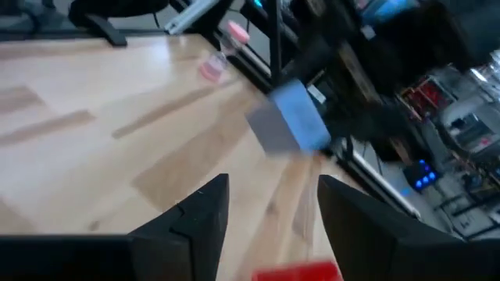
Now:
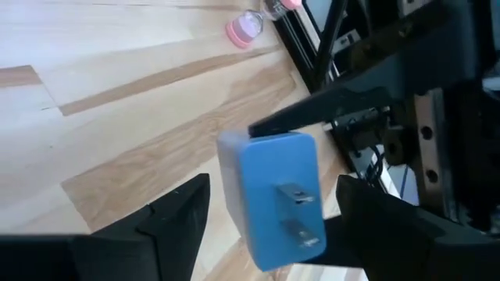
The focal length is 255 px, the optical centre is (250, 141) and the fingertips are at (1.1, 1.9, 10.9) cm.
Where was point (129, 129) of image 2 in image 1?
[161, 142]
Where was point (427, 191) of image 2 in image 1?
[366, 98]
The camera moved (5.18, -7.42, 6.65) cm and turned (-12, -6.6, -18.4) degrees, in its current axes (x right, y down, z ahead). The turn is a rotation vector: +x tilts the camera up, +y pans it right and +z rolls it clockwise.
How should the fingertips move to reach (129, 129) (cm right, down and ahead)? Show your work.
In image 1: (161, 142)
Lens distortion: small
With the camera's turn undone = (161, 142) rotated by (12, 6.6, 18.4) degrees = (203, 66)
Disparity in x = 203 − 129 = 74 px
Pixels from centre = 203 − 250 = -47 px
Depth = (focal length × move right − pixels from centre × move ahead) / disparity = (255 × 5.18 − (-47) × 6.65) / 74 = (1320.9 − (-312.55)) / 74 = 1633.45 / 74 = 22.1 cm
Right of the camera = (x − centre x) × depth / focal length = (129 − 250) × 22.1 / 255 = -10.5 cm
Down from the camera = (y − centre y) × depth / focal length = (129 − 141) × 22.1 / 255 = -1.0 cm
Offset = (right, down, depth) − fingertips = (-10.5, -1.0, 22.1) − (1.1, 1.9, 10.9) = (-11.6, -2.9, 11.2) cm
Is that point where the fingertips would close? no
